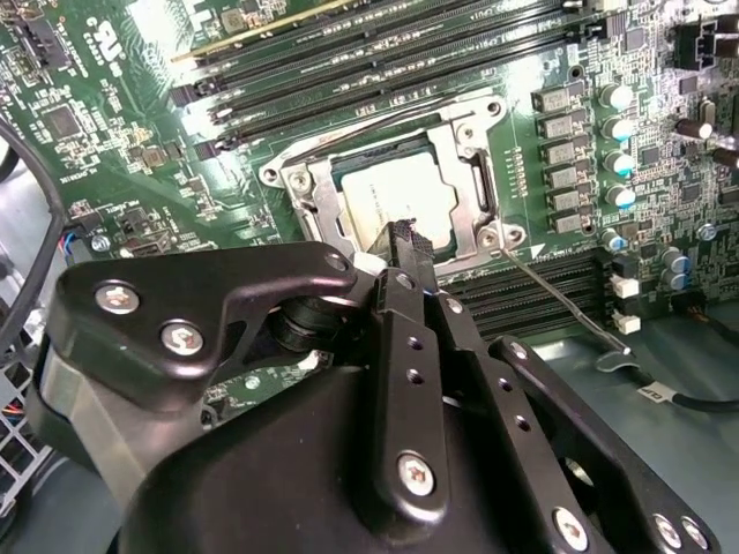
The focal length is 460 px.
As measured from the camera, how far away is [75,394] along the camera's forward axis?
0.231 feet

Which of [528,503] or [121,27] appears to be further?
[121,27]

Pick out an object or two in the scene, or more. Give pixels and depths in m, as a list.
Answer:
- lever [566, 301]: 0.212 m
- cover [467, 139]: 0.178 m
- cpu [388, 196]: 0.188 m

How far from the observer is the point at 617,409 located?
0.191m

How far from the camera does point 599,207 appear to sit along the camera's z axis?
0.197m

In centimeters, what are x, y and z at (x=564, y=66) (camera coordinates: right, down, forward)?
(7.4, -7.8, 17.1)

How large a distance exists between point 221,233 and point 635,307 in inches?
7.35

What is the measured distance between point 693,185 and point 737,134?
0.023 m

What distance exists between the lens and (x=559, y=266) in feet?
0.675

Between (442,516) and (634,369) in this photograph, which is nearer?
(442,516)

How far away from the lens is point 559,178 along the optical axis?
7.24 inches

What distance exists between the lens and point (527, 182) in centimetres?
19.2

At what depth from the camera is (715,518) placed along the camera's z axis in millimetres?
145

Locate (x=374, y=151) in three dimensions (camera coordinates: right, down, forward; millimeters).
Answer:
(3, -49, 185)

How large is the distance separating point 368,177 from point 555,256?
94 mm

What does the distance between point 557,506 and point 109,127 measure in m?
0.201

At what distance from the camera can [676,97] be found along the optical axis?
0.176 metres

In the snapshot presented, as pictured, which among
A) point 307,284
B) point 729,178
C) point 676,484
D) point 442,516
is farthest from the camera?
point 729,178
